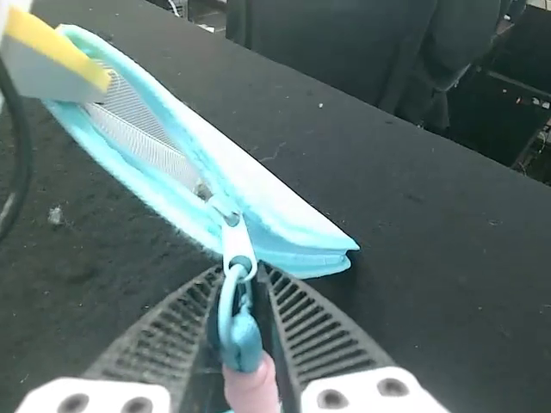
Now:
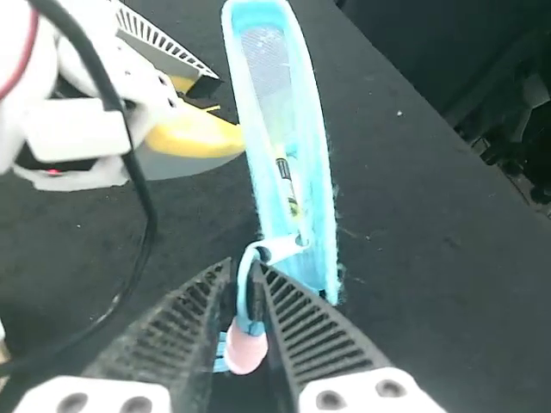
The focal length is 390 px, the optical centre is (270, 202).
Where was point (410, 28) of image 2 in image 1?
[310, 53]
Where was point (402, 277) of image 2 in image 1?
[376, 242]
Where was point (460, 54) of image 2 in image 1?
[362, 61]
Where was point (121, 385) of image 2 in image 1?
on the gripper
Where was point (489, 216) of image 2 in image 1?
[440, 167]
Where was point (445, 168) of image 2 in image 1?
[381, 139]
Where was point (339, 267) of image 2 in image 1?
hidden
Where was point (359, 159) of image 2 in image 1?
[294, 151]
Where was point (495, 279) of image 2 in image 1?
[471, 219]
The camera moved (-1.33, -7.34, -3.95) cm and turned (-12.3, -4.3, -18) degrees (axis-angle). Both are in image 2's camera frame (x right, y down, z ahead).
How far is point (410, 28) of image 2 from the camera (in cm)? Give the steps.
Match in image 1: (310, 53)
Lens distortion: small
Without the rotation = (310, 53) rotated by (12.3, 4.3, 18) degrees = (410, -27)
Parallax in y = -27 − 28 = -55 px
Pixels from centre = -27 − 202 = -229 px
Depth = (focal length × move down − pixels from centre × move ahead) ÷ parallax = (390 × (-7.34) − (-229) × (-3.95)) ÷ (-55) = (-2862.6 − 904.55) ÷ (-55) = -3767.15 ÷ (-55) = 68.5 cm
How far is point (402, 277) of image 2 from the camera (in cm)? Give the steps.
Match in image 1: (376, 242)
Lens distortion: small
Without the rotation = (376, 242) rotated by (12.3, 4.3, 18) degrees = (402, 195)
Parallax in y = 195 − 277 = -82 px
Pixels from centre = 195 − 202 = -7 px
Depth = (focal length × move down − pixels from centre × move ahead) ÷ parallax = (390 × (-7.34) − (-7) × (-3.95)) ÷ (-82) = (-2862.6 − 27.65) ÷ (-82) = -2890.25 ÷ (-82) = 35.2 cm
